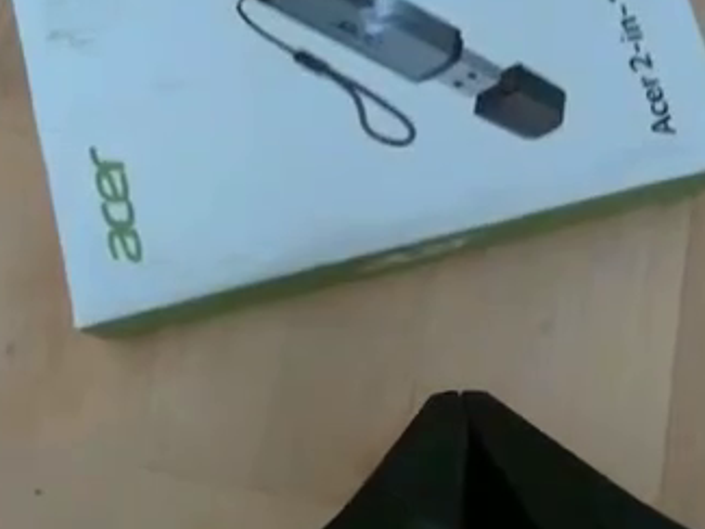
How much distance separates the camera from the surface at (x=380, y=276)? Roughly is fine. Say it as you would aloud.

thirteen centimetres

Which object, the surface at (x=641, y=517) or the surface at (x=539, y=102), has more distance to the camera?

the surface at (x=539, y=102)

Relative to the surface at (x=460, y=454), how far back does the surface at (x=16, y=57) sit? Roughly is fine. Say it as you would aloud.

five centimetres

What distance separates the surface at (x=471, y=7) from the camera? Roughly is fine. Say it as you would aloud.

twelve centimetres

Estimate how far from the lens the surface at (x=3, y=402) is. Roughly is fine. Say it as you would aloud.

twelve centimetres

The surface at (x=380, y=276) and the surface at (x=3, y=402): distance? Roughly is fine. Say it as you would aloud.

seven centimetres

